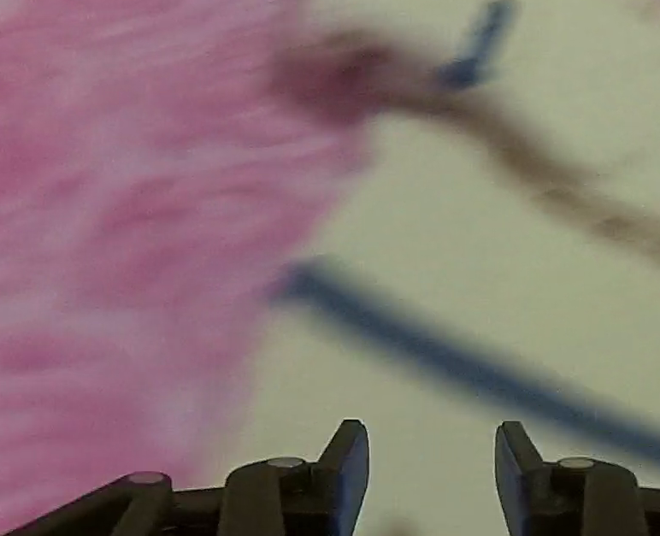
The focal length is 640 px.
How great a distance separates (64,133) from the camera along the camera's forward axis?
24.3cm

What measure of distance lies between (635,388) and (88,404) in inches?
8.70

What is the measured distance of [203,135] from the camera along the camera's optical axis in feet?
0.864

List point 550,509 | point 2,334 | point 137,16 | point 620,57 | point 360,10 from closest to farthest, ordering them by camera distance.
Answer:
1. point 550,509
2. point 2,334
3. point 137,16
4. point 360,10
5. point 620,57

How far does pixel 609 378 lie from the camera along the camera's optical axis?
251 mm

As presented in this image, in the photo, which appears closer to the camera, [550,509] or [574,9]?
[550,509]

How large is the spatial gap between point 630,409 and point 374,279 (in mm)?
124

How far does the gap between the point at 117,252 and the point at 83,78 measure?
0.301ft

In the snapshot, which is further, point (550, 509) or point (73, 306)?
point (73, 306)

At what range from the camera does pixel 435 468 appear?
21.3 cm

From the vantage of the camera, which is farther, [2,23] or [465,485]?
[2,23]

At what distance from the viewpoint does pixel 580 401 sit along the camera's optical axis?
0.242m

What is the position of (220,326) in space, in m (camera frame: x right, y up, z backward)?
(-0.039, -0.020, -0.222)

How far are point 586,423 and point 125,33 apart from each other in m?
0.273

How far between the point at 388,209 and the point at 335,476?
0.176 m

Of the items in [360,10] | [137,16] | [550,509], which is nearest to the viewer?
[550,509]

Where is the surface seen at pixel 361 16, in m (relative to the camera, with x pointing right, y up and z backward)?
(0.014, 0.141, -0.339)

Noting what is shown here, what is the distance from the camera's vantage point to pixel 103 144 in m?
0.245

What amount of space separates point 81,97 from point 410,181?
0.493ft

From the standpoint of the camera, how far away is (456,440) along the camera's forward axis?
220mm

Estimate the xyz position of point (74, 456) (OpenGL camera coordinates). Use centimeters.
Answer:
(-8.3, -5.8, -18.5)

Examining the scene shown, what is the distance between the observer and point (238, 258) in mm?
237

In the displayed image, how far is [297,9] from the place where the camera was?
32.7 cm
